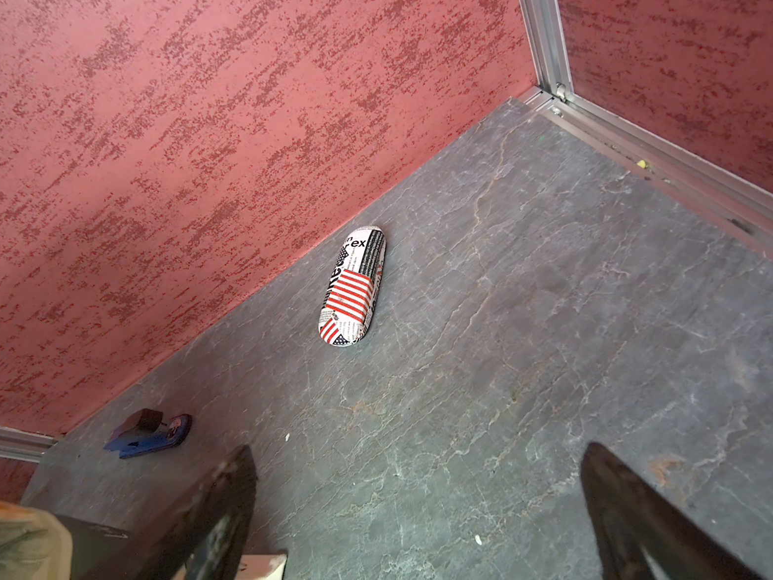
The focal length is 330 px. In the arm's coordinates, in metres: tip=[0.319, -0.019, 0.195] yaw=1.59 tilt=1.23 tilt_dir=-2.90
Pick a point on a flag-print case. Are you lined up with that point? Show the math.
Flag-print case: at (352, 284)
Where the gripper would land if lowered straight down: (561, 532)
Error right in the picture: about -0.173 m
Error up in the picture: about 0.231 m
Picture right, in the arm's axes = (cos(yaw), sin(yaw)) = (cos(1.59), sin(1.59)) = (-0.019, 1.000)
Picture up, in the arm's axes = (-sin(yaw), cos(yaw)) = (-1.000, -0.019)
Move = error right * picture right + error up * picture up = -0.173 * (-0.019, 1.000) + 0.231 * (-1.000, -0.019) = (-0.228, -0.177) m
New position = tip + move = (0.319, -0.019) + (-0.228, -0.177) = (0.091, -0.196) m
Distance to move = sqrt((-0.228)^2 + (-0.177)^2) = 0.289 m
Lined up (within 0.02 m)? 0.289 >= 0.02, so no
